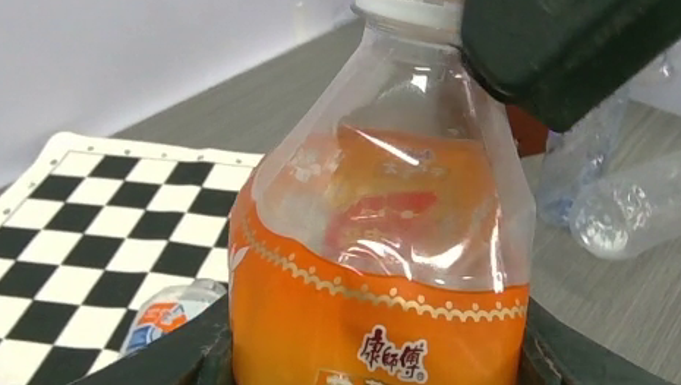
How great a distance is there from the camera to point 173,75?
2.374 feet

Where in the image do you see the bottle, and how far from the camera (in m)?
(382,340), 0.093 m

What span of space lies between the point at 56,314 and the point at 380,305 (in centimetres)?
43.8

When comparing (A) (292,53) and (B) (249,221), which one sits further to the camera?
(A) (292,53)

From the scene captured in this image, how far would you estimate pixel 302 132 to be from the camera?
111 mm

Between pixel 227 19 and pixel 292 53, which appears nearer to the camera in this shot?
pixel 227 19

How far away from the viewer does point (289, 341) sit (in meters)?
0.096

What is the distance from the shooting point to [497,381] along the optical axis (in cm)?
9.6

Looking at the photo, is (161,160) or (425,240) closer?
(425,240)

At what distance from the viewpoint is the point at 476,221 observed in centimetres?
10.0

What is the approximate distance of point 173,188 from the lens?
1.913ft

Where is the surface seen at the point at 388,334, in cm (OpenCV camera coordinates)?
(0.7, 2.1, 9.3)

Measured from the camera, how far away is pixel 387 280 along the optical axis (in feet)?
0.308

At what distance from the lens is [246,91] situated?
2.372 feet

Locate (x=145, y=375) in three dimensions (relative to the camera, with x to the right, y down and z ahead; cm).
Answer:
(-2.6, 2.5, 8.7)

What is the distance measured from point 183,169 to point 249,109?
12.1 cm

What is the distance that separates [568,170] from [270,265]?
436mm
